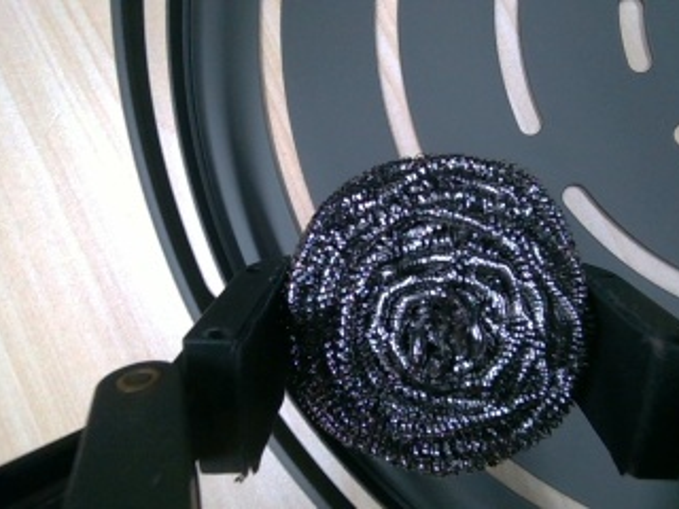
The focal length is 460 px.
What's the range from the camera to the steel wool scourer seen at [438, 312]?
around 6.7 centimetres

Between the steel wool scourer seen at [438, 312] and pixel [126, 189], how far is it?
around 13.9 centimetres

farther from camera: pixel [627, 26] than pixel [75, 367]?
no

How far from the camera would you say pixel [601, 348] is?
around 7.2 centimetres

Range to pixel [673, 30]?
around 14.1 centimetres

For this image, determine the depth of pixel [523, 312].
around 6.6 centimetres

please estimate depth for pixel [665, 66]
around 14.1 centimetres

